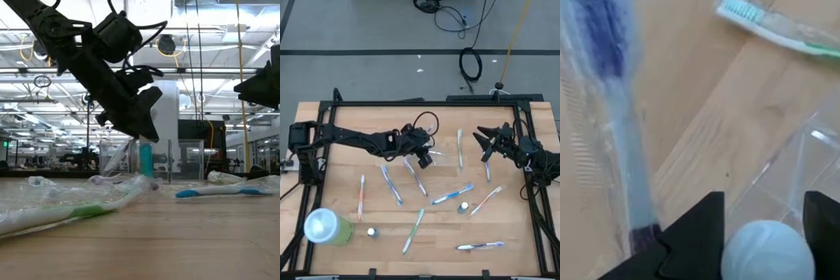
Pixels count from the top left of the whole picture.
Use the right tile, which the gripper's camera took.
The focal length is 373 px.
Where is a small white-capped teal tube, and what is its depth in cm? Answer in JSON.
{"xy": [770, 265], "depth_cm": 8.1}
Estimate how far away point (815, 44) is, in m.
0.241
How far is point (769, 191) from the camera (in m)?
0.198
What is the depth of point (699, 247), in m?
0.071
